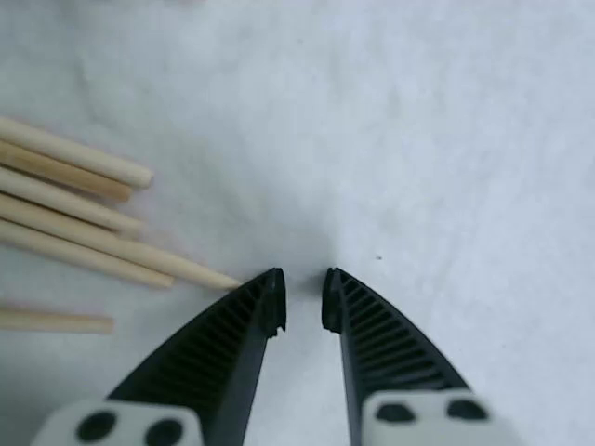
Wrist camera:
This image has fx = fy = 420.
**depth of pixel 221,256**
~14 cm.

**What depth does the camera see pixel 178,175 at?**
~13 cm.

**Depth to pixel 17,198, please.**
~12 cm.

